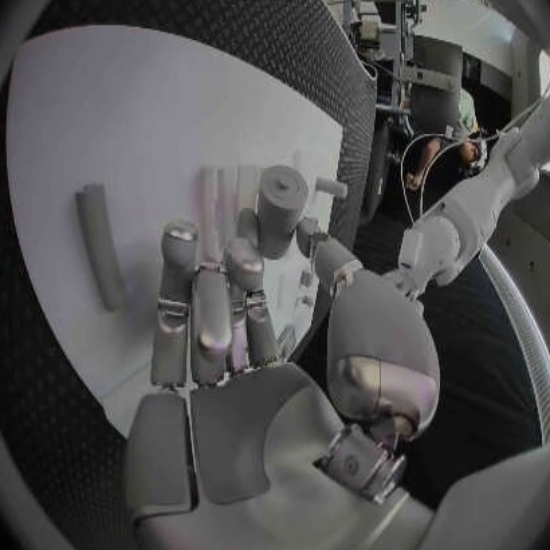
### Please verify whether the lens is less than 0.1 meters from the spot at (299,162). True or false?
False

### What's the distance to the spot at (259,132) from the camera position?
Around 0.132 meters

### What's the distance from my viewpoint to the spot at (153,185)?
Around 0.085 meters

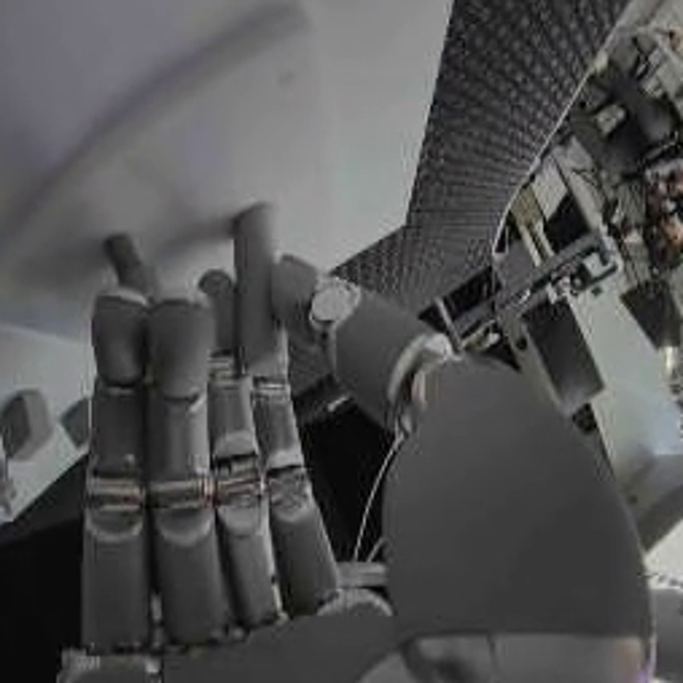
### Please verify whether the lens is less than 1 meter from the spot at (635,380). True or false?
False

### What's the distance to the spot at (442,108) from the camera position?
Around 0.156 meters

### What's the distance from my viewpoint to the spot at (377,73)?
Around 0.113 meters

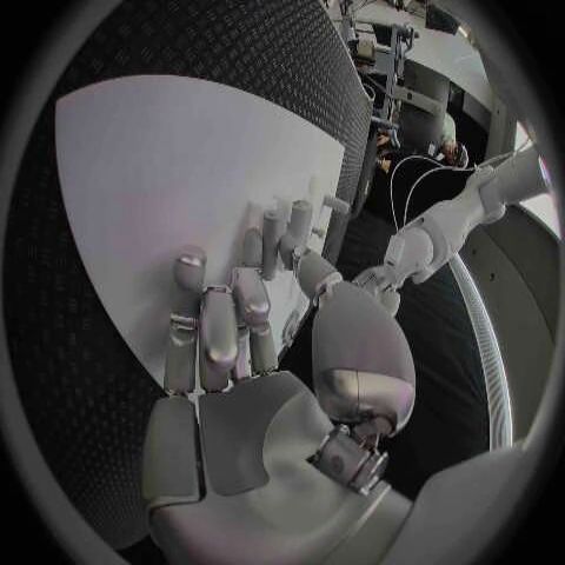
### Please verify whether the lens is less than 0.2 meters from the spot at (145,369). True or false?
True

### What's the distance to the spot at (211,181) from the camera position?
Around 0.088 meters

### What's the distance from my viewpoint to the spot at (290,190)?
Around 0.165 meters

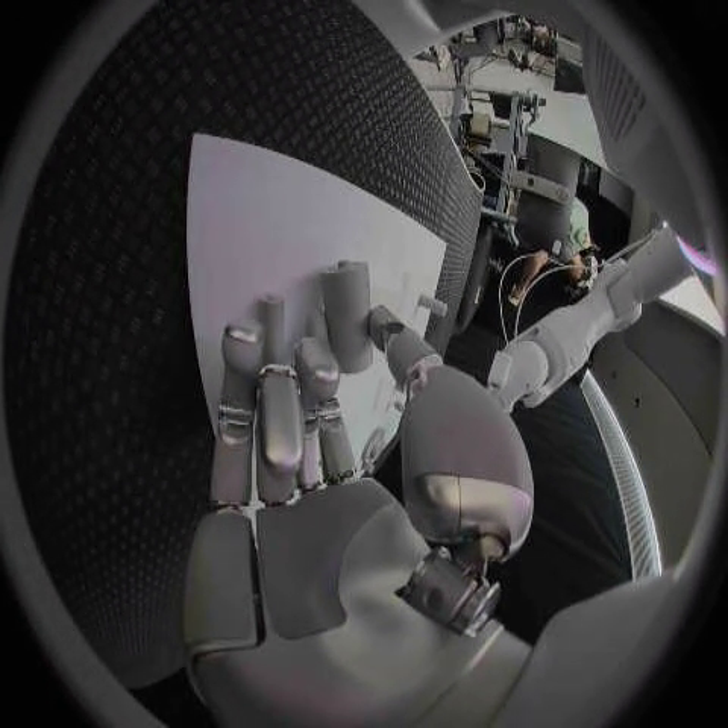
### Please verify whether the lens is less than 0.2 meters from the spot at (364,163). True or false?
True

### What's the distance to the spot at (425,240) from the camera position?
Around 0.262 meters

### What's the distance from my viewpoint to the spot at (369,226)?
Around 0.165 meters

